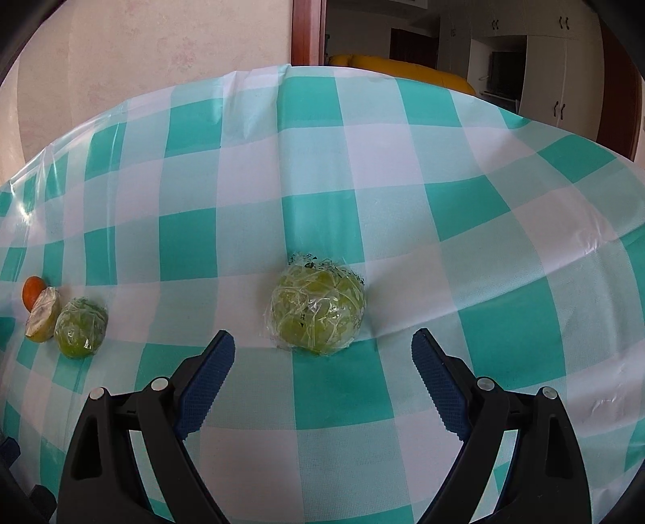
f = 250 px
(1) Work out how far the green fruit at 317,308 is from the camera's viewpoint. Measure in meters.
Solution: Roughly 0.139 m
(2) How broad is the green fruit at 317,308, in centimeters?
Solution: Roughly 5.7 cm
